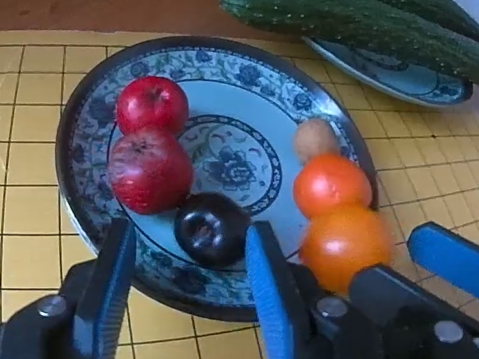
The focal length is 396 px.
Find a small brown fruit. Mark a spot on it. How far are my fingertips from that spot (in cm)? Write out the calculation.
Where the fingertips would meet: pixel (188, 232), depth: about 13.1 cm
Small brown fruit: pixel (316, 140), depth: about 17.5 cm
Ahead = object depth - fingertip depth = 17.5 - 13.1 = 4.4 cm
Right of the fingertips: about 5.9 cm
Down from the fingertips: about -2.9 cm
Straight-line distance = sqrt(ahead^2 + right^2 + down^2) = sqrt(4.4^2 + 5.9^2 + (-2.9)^2) = 7.9 cm
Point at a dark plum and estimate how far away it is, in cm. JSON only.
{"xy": [209, 226], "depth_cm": 13.1}
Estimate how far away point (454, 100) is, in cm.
22.7
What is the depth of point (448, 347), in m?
0.058
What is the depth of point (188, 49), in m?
0.211
